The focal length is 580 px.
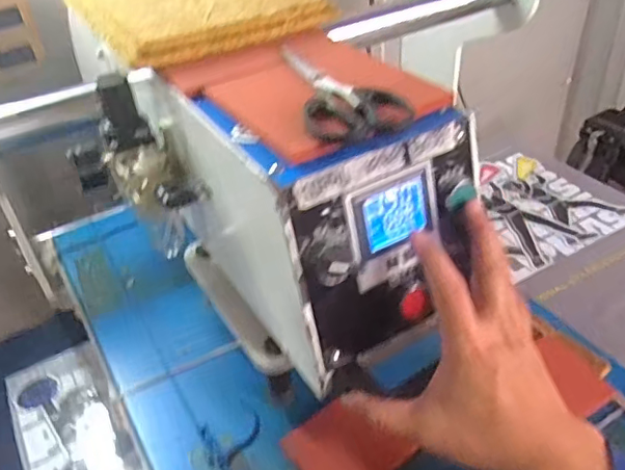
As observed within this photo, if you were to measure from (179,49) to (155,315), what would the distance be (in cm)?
28.8

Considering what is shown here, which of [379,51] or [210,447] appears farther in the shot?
[379,51]

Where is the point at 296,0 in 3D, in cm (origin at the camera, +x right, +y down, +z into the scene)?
(-1.4, -21.0, 52.0)

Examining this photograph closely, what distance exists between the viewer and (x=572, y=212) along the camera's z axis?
35.93 inches

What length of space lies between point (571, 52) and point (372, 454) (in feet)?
5.274

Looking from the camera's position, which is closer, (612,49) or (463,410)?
(463,410)

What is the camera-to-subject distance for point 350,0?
1.131 metres

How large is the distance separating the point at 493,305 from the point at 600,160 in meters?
1.158

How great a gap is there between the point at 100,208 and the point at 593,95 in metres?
1.557

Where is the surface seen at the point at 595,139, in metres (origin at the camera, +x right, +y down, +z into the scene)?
(0.663, -0.223, 1.355)

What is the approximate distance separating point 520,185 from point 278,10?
0.625 metres

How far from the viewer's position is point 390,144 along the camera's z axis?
14.57 inches

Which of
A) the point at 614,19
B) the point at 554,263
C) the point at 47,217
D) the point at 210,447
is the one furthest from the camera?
the point at 614,19

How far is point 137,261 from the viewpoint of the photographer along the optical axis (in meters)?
0.690

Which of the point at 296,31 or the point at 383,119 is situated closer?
the point at 383,119

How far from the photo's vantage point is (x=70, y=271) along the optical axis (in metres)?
0.693

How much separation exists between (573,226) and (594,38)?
1.049 metres

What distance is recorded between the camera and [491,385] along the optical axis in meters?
0.350

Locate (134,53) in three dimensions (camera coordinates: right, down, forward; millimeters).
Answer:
(-142, -145, 462)

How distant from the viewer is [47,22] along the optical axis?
2.829 feet

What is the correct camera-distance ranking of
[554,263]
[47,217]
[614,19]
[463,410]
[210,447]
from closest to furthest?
[463,410] → [210,447] → [554,263] → [47,217] → [614,19]

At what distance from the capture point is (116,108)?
1.618ft

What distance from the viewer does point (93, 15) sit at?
21.65 inches
